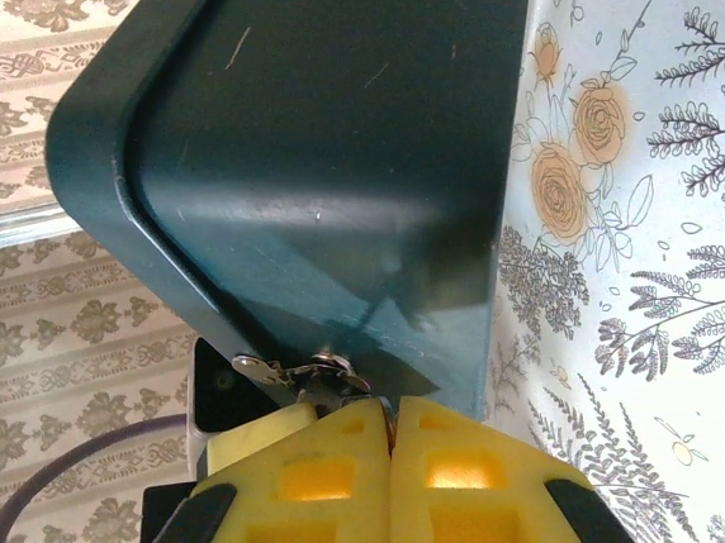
> In gripper-forward terms, how far away is the padlock from the tips? (in millimeters)
38 millimeters
> Is the padlock to the gripper's left or to its right?
left
> Please say if the Starry Night box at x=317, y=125 is on the left or right of the tool.
left
> How far forward of the tool tip is the Starry Night box, along the tool axis? (in millimeters)
7 millimeters
> For the hand to aim right at the Starry Night box, up or down according to its camera?
up
